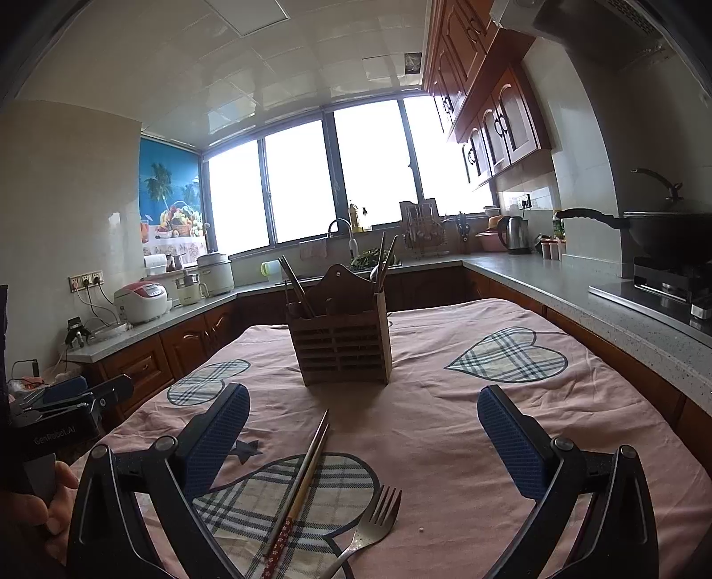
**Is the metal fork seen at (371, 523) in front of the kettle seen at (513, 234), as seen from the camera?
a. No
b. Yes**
b

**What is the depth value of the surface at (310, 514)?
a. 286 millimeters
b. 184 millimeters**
b

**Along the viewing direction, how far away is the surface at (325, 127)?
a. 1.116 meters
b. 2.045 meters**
b

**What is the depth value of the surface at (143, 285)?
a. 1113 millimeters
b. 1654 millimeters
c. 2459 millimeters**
a

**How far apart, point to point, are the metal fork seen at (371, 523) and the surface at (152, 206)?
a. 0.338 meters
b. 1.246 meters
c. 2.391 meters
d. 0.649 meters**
c

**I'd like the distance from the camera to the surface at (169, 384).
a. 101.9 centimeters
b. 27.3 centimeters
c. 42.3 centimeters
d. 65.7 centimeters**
a

